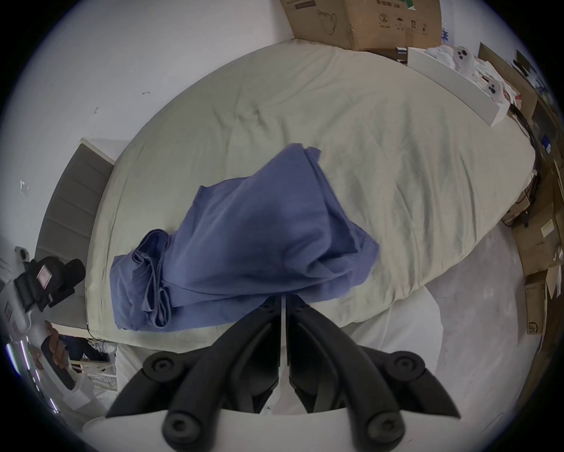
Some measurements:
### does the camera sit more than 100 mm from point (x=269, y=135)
Yep.

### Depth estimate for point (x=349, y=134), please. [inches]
The depth is 7.7 in.

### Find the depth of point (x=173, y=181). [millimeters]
That's 287 mm.

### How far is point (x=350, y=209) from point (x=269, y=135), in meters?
It's about 0.169 m.

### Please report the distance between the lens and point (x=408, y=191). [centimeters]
Looks like 14.9 cm.

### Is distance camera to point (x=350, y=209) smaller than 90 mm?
Nope.

